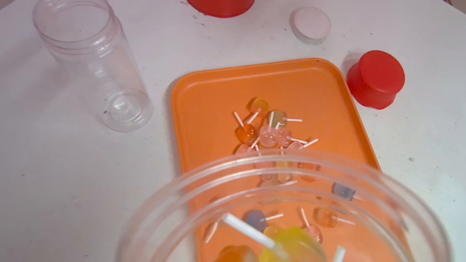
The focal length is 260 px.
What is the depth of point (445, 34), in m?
0.428
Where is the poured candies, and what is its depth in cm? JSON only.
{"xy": [271, 131], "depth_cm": 29.8}
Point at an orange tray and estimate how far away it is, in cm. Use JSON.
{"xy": [214, 100], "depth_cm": 31.3}
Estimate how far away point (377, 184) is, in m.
0.306
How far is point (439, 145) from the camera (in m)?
0.348
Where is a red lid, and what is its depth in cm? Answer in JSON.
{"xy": [374, 79], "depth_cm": 33.1}
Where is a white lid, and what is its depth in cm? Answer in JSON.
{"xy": [310, 25], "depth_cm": 37.6}
